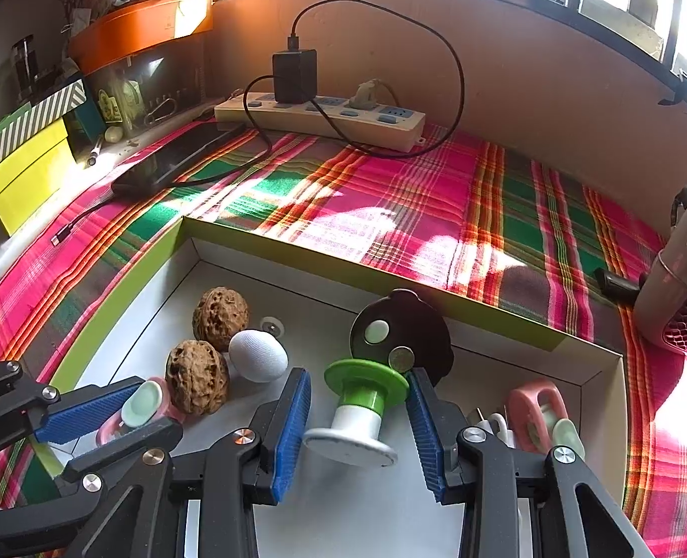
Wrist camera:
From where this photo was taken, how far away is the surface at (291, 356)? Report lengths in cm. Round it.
14 cm.
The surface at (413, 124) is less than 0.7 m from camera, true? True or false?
True
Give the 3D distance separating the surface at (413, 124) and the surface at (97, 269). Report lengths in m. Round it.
roughly 0.31 m
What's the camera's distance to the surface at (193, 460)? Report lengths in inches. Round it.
3 in from the camera.
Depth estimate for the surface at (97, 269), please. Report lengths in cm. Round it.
I'd say 18 cm.
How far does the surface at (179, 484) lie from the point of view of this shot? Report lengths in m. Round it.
Around 0.06 m.
